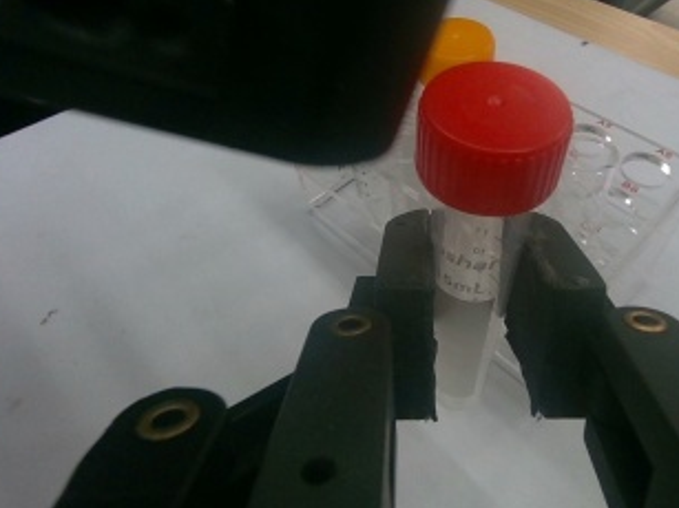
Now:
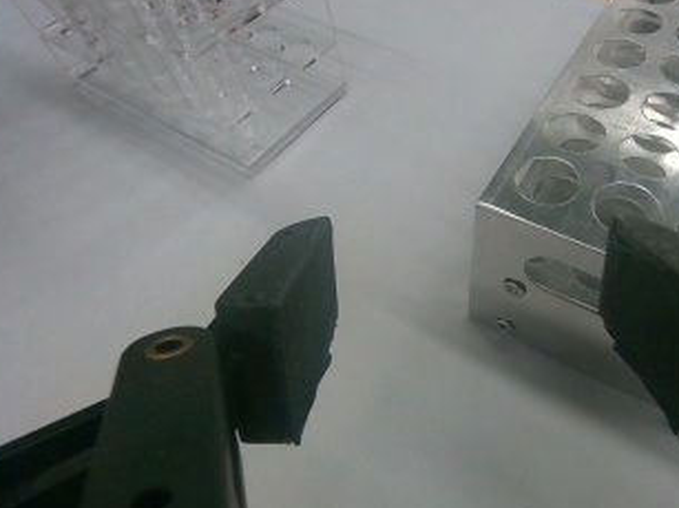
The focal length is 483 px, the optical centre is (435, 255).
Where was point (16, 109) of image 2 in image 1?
[248, 237]
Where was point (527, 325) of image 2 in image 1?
out of view
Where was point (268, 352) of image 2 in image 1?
on the gripper
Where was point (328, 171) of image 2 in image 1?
hidden
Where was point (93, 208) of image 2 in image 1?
hidden
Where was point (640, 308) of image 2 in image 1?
on the gripper
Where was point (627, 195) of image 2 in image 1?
out of view
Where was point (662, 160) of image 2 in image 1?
out of view
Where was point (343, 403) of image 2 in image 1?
out of view
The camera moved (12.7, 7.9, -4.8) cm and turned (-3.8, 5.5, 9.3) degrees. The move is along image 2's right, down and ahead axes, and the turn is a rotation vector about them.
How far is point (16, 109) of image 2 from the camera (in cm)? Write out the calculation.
Match in image 1: (248, 237)
Lens distortion: small
Without the rotation = (248, 237) rotated by (3.8, -5.5, -9.3) degrees = (189, 239)
Disparity in x = 189 - 16 = 173 px
Pixels from centre = 189 - 435 = -246 px
Depth = (focal length × move right - pixels from centre × move ahead) / disparity = (483 × 12.7 - (-246) × (-4.8)) / 173 = (6134.1 - 1180.8) / 173 = 4953.3 / 173 = 28.6 cm
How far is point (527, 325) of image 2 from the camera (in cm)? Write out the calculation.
Match in image 1: out of view, so can't triangulate
Depth ≈ 18.1 cm
